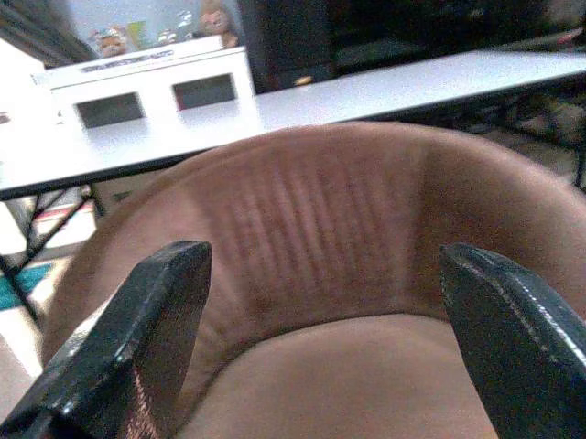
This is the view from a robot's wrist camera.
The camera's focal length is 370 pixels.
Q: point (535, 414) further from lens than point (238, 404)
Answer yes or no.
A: No
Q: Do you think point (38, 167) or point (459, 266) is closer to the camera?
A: Point (459, 266)
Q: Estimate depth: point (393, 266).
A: 70.8 centimetres
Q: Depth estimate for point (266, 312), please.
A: 72.1 centimetres
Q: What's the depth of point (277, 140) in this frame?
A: 74.7 centimetres
